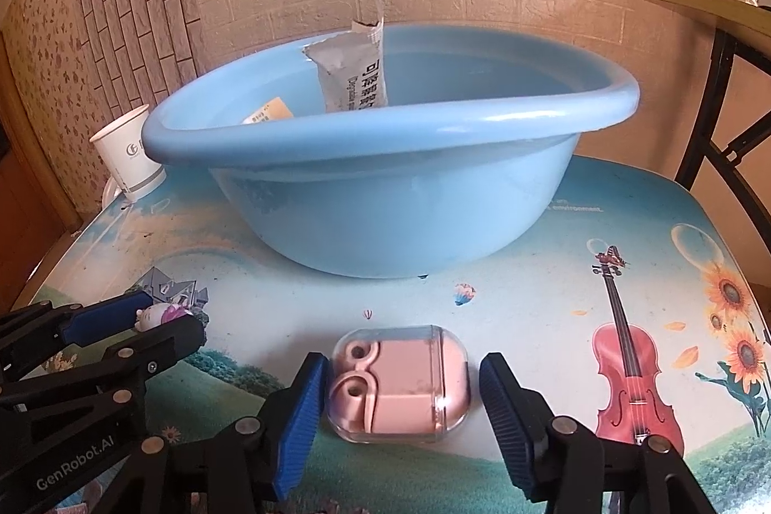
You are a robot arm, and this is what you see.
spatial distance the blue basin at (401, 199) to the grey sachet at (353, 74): 6.1 centimeters
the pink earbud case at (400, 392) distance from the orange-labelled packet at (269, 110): 19.1 centimeters
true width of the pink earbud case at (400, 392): 4.7 centimeters
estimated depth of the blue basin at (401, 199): 10.6 centimeters
